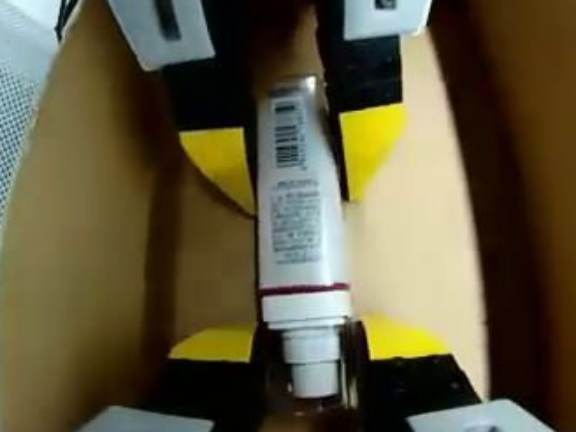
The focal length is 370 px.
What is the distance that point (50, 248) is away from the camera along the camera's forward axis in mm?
84

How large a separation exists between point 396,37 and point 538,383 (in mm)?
130

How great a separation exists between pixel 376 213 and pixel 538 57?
0.084 meters

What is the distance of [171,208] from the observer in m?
0.149

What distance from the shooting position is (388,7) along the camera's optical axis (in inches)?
3.22

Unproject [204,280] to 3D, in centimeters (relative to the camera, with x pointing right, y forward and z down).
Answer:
(-3.3, 14.2, 2.6)

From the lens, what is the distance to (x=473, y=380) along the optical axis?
0.115m

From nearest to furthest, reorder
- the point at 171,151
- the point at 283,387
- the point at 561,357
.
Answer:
the point at 561,357
the point at 283,387
the point at 171,151

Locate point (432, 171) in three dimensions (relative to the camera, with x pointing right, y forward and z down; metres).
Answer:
(0.058, 0.140, -0.017)

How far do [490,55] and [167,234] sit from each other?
15.7 centimetres

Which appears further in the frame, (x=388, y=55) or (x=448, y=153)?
(x=448, y=153)

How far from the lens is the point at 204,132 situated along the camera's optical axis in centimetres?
10.8

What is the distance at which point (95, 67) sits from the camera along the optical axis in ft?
0.335

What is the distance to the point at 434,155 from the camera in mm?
142

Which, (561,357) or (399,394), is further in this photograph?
(561,357)

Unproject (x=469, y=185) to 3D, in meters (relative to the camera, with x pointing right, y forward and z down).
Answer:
(0.073, 0.135, -0.011)

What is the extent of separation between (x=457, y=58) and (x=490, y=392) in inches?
5.77

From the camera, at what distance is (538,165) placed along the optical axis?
0.107 metres

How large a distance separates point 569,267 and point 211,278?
12.7 cm

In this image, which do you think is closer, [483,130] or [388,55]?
[388,55]

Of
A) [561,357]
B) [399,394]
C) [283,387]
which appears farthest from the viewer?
[283,387]

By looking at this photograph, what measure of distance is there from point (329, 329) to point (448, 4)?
0.544ft

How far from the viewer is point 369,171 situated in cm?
12.8
